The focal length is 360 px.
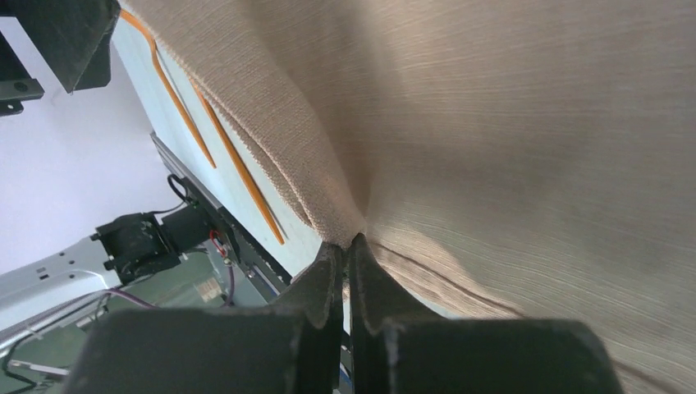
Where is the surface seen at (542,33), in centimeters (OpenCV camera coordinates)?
(4.0, -3.4, 7.3)

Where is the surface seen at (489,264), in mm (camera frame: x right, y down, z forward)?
(47, 23, 121)

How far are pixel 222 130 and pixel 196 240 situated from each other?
0.958 ft

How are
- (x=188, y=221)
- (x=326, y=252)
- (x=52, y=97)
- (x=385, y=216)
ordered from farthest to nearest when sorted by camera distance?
(x=52, y=97) > (x=188, y=221) > (x=385, y=216) > (x=326, y=252)

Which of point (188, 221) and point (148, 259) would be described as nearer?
point (148, 259)

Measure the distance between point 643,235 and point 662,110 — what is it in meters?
0.029

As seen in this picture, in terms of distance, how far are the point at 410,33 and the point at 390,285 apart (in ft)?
0.229

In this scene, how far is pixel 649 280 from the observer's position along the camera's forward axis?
8.2cm

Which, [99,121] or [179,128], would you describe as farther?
[99,121]

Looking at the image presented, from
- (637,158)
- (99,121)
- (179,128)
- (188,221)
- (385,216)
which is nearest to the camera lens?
(637,158)

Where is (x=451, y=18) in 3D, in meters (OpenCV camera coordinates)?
(0.025, -0.045, 0.088)

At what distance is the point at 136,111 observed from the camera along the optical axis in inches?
27.94

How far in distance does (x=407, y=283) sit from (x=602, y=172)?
0.351ft

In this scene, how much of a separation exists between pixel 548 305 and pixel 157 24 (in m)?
0.148

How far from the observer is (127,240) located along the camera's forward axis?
47.8 centimetres

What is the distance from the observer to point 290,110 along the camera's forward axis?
11.6 cm

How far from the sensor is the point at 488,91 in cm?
8.9

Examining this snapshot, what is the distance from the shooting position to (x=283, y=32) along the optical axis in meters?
0.138

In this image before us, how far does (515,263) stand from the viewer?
0.111 meters

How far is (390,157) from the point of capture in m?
0.136

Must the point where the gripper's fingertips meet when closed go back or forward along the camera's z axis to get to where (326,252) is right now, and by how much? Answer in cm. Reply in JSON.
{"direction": "back", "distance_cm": 3.4}

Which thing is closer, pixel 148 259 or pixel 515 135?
pixel 515 135

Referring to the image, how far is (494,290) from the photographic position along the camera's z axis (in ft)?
0.408

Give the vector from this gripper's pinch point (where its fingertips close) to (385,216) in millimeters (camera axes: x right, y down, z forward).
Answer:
(17, -8, 9)

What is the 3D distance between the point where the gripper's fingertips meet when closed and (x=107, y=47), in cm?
16.3

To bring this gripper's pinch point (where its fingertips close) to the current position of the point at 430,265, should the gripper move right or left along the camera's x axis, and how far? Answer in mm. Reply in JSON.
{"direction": "right", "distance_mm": 35}

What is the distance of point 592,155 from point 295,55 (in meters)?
0.110
